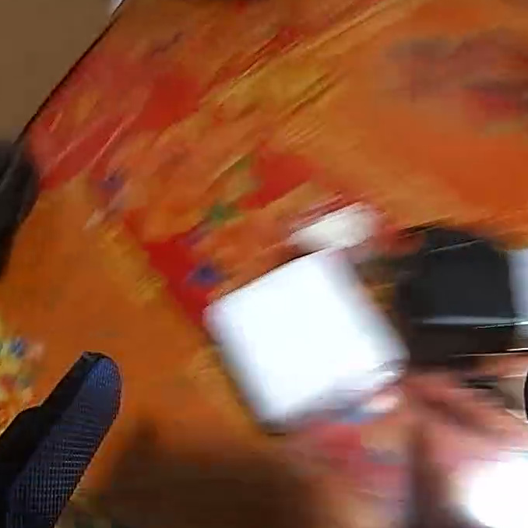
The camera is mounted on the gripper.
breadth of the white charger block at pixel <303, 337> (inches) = 2.4
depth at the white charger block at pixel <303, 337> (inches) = 6.9
